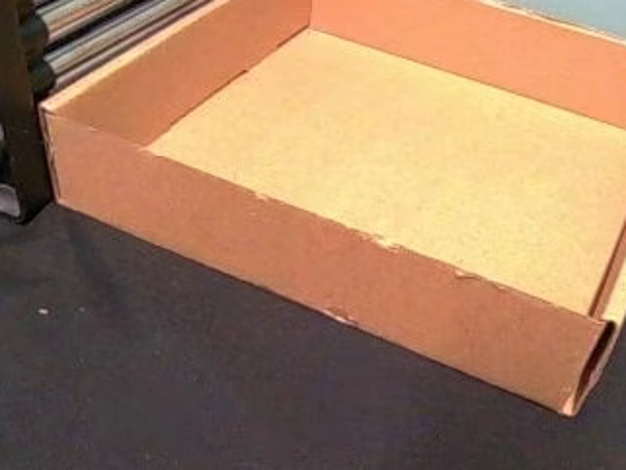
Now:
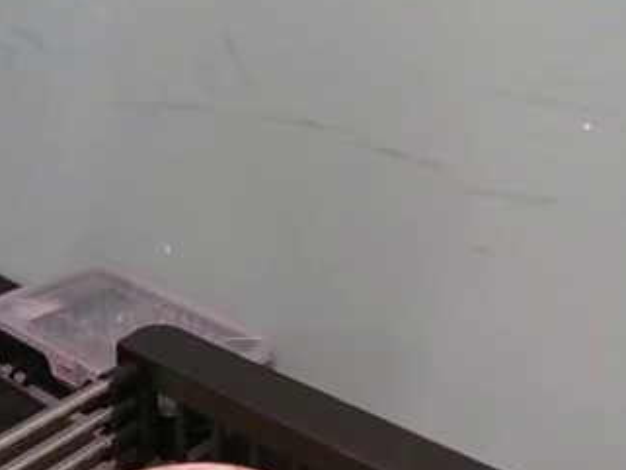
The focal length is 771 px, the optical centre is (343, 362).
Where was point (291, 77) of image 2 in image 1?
out of view
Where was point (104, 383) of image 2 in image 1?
out of view
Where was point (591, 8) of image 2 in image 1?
out of view
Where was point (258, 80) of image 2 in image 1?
out of view
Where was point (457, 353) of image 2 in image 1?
out of view
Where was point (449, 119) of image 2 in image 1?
out of view
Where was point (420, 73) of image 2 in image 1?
out of view
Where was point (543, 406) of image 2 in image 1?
out of view
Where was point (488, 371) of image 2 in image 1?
out of view
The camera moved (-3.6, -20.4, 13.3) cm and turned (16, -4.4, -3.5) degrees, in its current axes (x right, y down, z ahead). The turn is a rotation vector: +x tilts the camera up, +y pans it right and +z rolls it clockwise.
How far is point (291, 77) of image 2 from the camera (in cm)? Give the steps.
In image 1: out of view, so can't triangulate
Depth by eye ≈ 39.2 cm
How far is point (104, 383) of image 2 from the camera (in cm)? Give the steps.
In image 1: out of view, so can't triangulate
Depth by eye ≈ 35.7 cm
